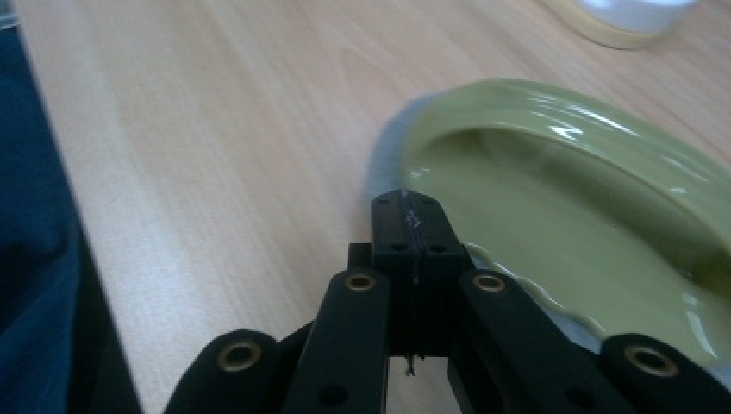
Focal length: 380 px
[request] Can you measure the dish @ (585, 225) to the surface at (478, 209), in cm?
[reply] 4.4 cm
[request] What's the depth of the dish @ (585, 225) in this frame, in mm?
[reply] 146 mm
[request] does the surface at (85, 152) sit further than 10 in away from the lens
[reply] no
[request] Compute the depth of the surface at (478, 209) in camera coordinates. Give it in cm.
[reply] 14.3 cm
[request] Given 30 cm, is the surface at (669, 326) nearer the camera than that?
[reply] yes
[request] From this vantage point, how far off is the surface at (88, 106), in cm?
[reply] 15.1 cm
